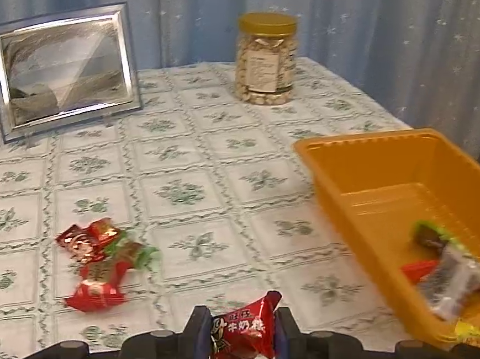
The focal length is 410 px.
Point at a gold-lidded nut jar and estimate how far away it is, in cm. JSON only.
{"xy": [268, 42], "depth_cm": 59.9}
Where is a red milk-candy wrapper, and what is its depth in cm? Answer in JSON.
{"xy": [243, 331], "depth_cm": 13.9}
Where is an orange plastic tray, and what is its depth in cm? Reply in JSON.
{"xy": [375, 184], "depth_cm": 48.2}
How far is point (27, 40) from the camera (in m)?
0.486
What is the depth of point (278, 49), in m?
0.604
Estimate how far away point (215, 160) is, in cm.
50.9
